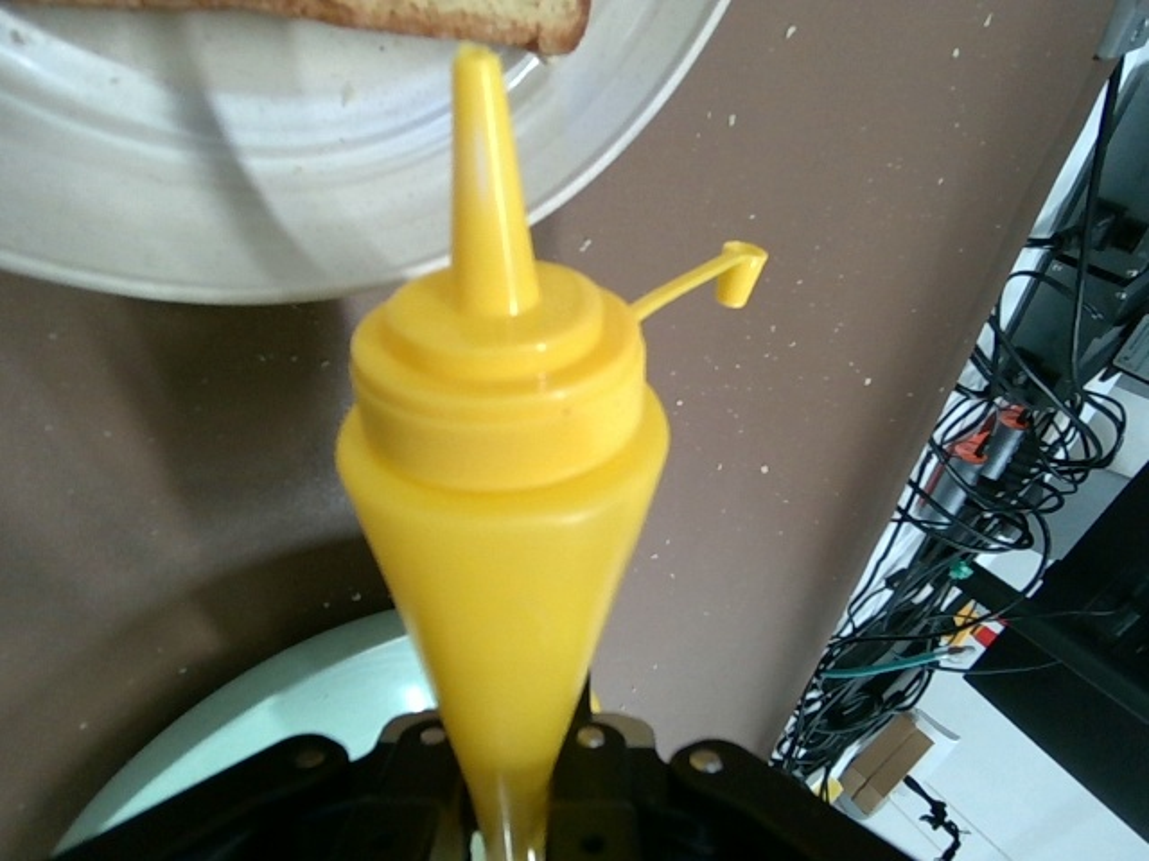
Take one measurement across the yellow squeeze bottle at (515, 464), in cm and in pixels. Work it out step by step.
Actual span ≈ 3.8 cm
Edge pixels: (356, 405), (646, 513)
Span in pixels = √((646 − 356)² + (513 − 405)²) = 309 px
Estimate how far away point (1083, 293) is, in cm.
49.4
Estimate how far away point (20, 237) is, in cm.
10.3
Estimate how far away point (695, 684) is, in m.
0.528
